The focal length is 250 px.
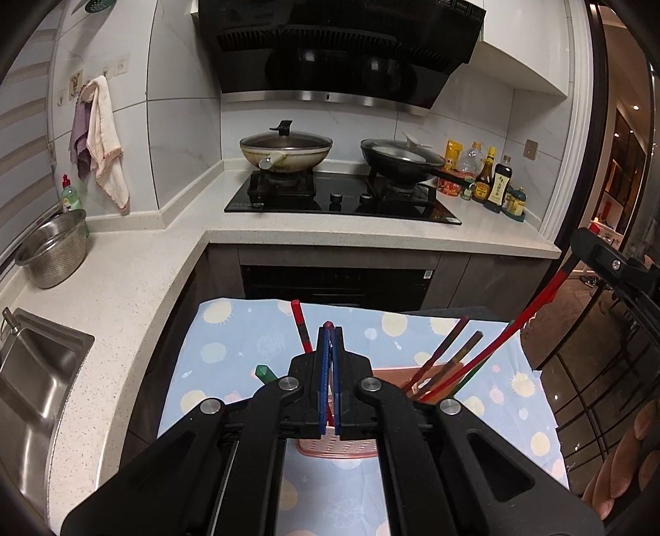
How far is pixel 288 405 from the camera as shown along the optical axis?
0.07 meters

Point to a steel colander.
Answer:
[54, 248]

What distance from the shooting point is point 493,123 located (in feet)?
3.22

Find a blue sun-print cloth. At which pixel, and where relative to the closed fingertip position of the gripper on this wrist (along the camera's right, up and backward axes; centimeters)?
(231, 363), offset (-16.2, -12.2, -24.2)

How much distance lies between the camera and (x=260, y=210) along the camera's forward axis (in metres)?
0.71

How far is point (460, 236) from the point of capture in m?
0.70

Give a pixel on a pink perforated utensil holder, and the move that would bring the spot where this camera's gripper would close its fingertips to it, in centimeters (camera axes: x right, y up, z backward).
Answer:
[338, 448], offset (0.9, -18.1, -11.5)

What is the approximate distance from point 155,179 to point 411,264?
2.529 feet

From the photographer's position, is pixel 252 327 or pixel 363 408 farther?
pixel 252 327

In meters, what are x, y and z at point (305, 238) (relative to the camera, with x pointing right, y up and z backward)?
(-0.064, 0.073, -0.647)

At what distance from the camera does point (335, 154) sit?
108.2 cm

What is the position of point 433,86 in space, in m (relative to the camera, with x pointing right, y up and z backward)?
(0.418, 0.734, -0.775)

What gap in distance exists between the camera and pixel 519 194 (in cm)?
90.0

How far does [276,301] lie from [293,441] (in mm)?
263

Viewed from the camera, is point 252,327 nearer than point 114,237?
Yes

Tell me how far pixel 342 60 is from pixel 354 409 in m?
1.04

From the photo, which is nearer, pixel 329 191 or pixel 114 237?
pixel 114 237

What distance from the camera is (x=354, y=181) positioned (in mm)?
1001

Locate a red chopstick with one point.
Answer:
(301,326)

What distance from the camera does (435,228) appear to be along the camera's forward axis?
72.6 cm

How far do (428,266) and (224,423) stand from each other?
2.537ft
